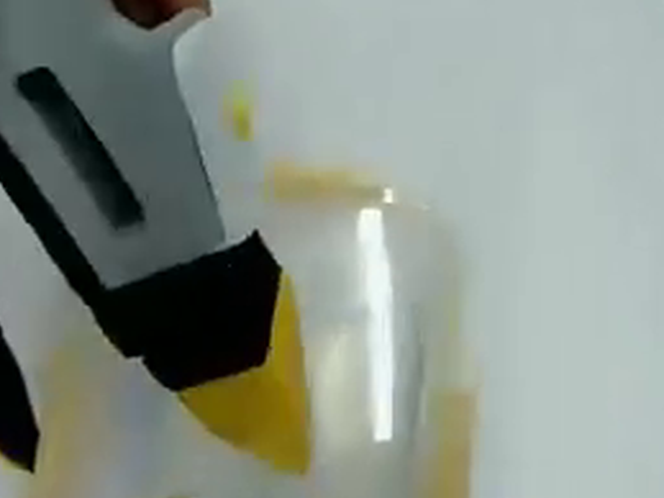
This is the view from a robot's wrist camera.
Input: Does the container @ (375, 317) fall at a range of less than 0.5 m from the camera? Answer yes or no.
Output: Yes.
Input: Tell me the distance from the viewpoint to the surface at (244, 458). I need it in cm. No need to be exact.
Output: 20 cm, roughly.
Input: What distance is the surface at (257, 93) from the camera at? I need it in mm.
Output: 262 mm or so.
